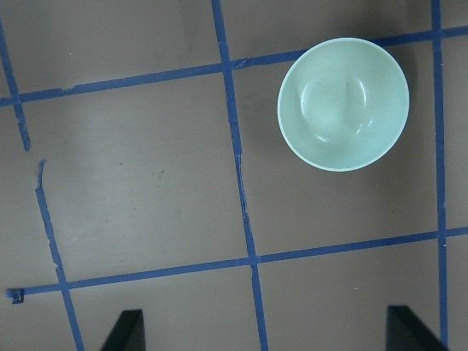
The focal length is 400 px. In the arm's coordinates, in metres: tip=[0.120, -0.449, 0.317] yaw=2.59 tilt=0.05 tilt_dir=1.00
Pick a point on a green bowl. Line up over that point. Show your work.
Green bowl: pixel (343, 101)
Going straight down, the gripper lands at: (243, 176)
Offset right in the image ~ 0.114 m
Offset up in the image ~ 0.087 m
Image right, in the arm's axes = (cos(yaw), sin(yaw)) = (cos(2.59), sin(2.59)) = (-0.852, 0.524)
Image up, in the arm's axes = (-sin(yaw), cos(yaw)) = (-0.524, -0.852)
Move = offset right * image right + offset up * image up = 0.114 * (-0.852, 0.524) + 0.087 * (-0.524, -0.852) = (-0.143, -0.014) m
Target = tip + move = (0.120, -0.449) + (-0.143, -0.014) = (-0.023, -0.463) m
Distance to move = sqrt((-0.143)**2 + (-0.014)**2) = 0.144 m
Lined up before the move (within 0.02 m)? 0.144 >= 0.02, so no
